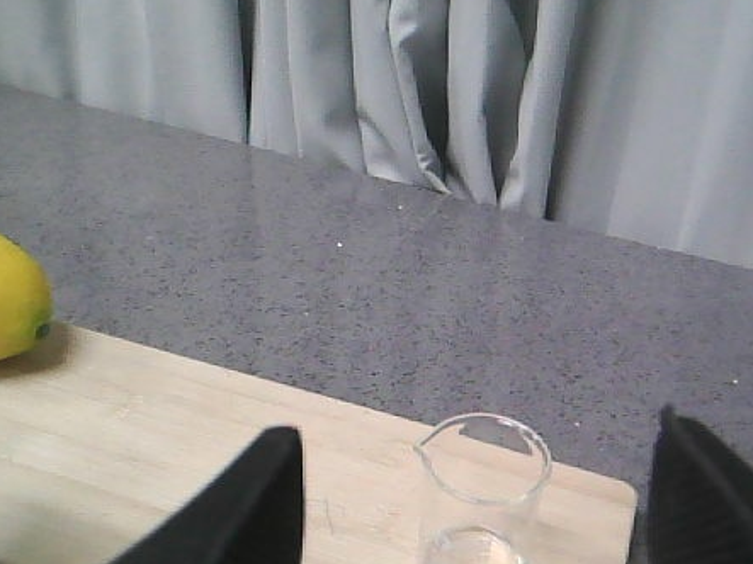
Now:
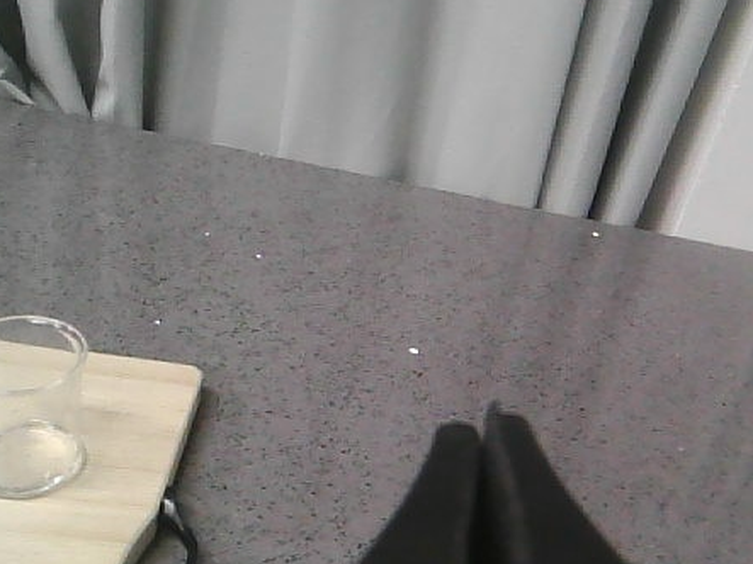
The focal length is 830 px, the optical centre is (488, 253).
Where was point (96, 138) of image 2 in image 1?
[504, 227]
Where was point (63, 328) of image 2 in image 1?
[527, 434]
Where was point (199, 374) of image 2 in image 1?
[633, 493]
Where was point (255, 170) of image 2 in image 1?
[656, 265]
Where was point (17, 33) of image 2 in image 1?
[443, 129]
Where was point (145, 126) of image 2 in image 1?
[547, 216]
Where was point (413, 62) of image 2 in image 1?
out of view
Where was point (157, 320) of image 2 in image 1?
[576, 421]
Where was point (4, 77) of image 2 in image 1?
[428, 168]
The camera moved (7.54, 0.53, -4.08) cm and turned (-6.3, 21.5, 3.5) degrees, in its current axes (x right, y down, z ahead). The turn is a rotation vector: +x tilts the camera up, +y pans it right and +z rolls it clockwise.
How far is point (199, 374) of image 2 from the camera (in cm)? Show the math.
Same point in image 1: (633, 493)
Lens distortion: small
Without the rotation = (633, 493) rotated by (6.3, -21.5, -3.5) degrees = (329, 397)
Shift in x = 329 - 199 = 130 px
Pixels from centre = 329 - 488 = -159 px
Depth = (focal length * move right - pixels from centre * move ahead) / shift = (830 * 7.54 - (-159) * (-4.08)) / 130 = (6258.2 - 648.72) / 130 = 5609.48 / 130 = 43.1 cm
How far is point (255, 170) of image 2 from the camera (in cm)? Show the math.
Same point in image 1: (656, 265)
Lens distortion: small
Without the rotation = (656, 265) rotated by (6.3, -21.5, -3.5) degrees = (338, 172)
Shift in x = 338 - 255 = 83 px
Pixels from centre = 338 - 488 = -150 px
Depth = (focal length * move right - pixels from centre * move ahead) / shift = (830 * 7.54 - (-150) * (-4.08)) / 83 = (6258.2 - 612) / 83 = 5646.2 / 83 = 68.0 cm
